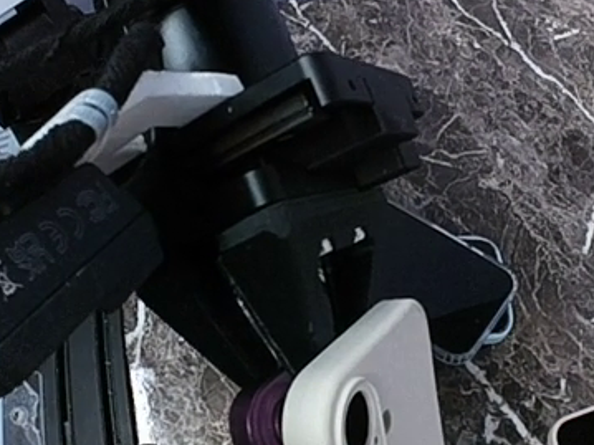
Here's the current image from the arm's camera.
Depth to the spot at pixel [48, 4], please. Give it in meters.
Looks like 0.329 m.
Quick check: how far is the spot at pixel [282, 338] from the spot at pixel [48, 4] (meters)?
My estimate is 0.300 m.
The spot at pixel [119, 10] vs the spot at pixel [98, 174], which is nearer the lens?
Going with the spot at pixel [98, 174].
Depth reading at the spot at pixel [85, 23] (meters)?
Maybe 0.138 m.
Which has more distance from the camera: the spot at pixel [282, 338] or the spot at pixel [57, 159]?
The spot at pixel [282, 338] is the farther one.
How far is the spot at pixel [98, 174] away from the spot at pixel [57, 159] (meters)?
approx 0.013 m
